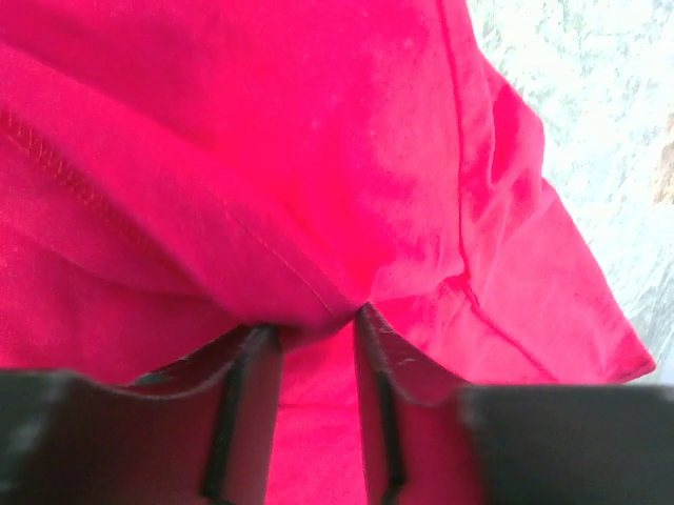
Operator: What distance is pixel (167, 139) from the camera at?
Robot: approximately 11.5 centimetres
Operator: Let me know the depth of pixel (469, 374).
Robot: approximately 26.2 centimetres
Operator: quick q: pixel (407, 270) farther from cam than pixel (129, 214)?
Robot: yes
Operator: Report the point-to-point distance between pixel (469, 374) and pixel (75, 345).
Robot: approximately 22.2 centimetres
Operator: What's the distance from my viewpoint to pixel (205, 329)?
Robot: approximately 13.4 centimetres
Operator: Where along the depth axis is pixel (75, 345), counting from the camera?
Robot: approximately 11.7 centimetres
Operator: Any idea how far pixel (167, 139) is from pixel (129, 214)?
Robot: approximately 2.4 centimetres
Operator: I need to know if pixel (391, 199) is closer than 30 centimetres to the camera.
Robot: yes
